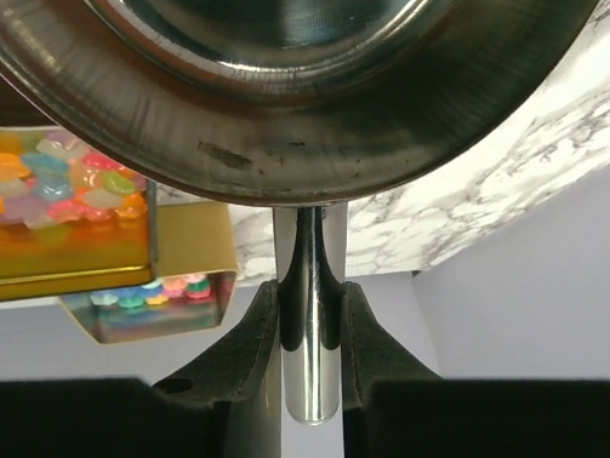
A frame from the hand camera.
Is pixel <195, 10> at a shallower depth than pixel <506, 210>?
Yep
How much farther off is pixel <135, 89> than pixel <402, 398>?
7.1cm
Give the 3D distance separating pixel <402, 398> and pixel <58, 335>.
55.5cm
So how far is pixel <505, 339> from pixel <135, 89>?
55.7cm
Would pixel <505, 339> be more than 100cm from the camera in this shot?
Nope
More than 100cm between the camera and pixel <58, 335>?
Nope
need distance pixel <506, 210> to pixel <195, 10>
44.6cm
